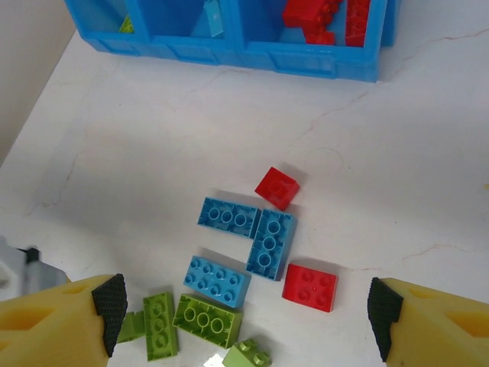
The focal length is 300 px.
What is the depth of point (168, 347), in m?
0.308
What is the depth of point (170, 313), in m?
0.319
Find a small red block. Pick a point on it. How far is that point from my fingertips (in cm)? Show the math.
Where the fingertips would meet: at (247, 290), depth ≈ 9.4 cm
Small red block: at (309, 287), depth ≈ 26.3 cm
Ahead = object depth - fingertip depth = 26.3 - 9.4 = 16.9 cm
Right of the fingertips ≈ 5.7 cm
Down from the fingertips ≈ 5.7 cm
Straight-line distance = sqrt(ahead^2 + right^2 + down^2) = sqrt(16.9^2 + 5.7^2 + 5.7^2) = 18.7 cm
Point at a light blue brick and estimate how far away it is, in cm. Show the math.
Pixel: (218, 282)
Opposite edges: (211, 297), (223, 265)
Span in pixels = sqrt((223 - 211)^2 + (297 - 265)^2) = 34 px
True span ≈ 3.2 cm
Depth = focal length * true span / span in pixels = 300 * 3.2 / 34 = 28.2 cm
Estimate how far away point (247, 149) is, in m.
0.354
